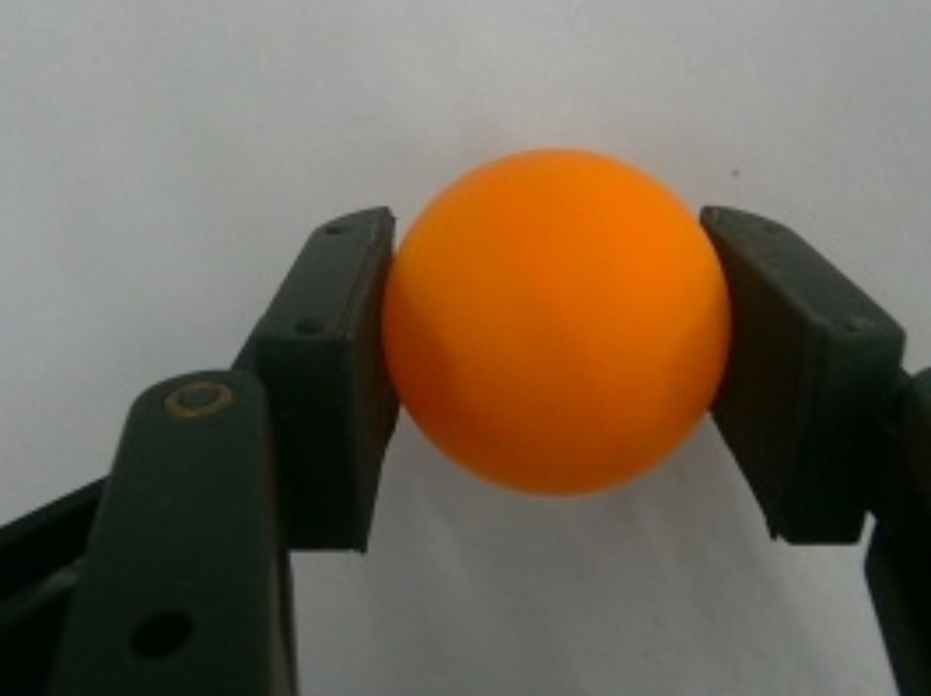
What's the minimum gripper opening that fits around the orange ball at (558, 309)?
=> 4.1cm.
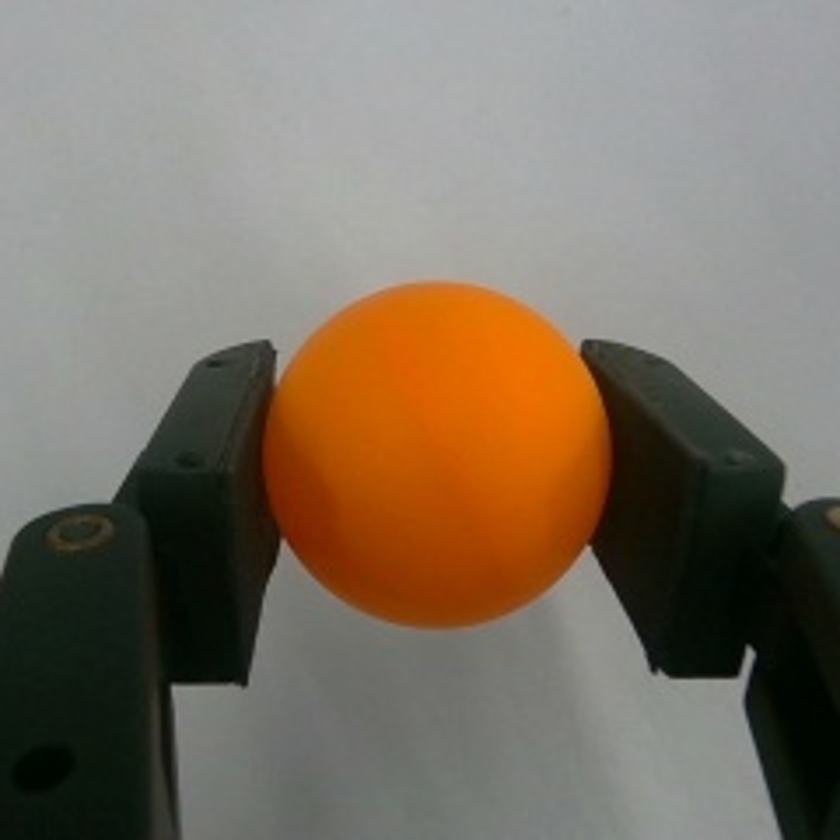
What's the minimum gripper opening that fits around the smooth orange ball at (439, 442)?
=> 4.2cm.
